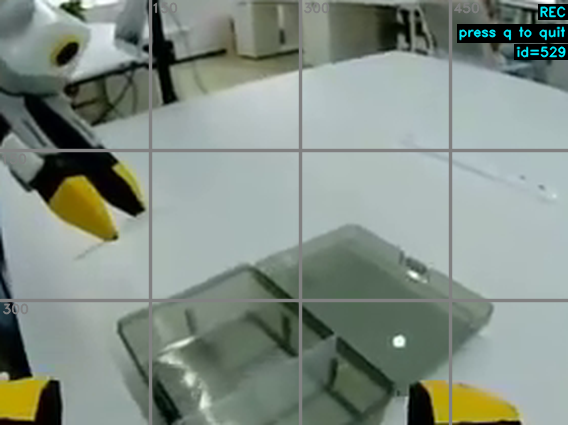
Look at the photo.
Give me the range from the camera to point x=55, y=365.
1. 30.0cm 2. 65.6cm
1
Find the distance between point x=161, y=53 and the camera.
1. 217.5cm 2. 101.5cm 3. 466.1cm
2
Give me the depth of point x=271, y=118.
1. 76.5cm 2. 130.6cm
1
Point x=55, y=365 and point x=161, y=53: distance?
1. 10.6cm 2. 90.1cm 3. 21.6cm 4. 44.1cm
2
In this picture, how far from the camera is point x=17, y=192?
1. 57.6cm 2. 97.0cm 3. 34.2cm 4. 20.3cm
1
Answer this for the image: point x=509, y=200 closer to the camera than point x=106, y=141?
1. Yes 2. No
1
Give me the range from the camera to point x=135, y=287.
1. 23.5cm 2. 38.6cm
2
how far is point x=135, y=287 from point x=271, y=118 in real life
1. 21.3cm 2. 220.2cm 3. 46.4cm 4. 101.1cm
3
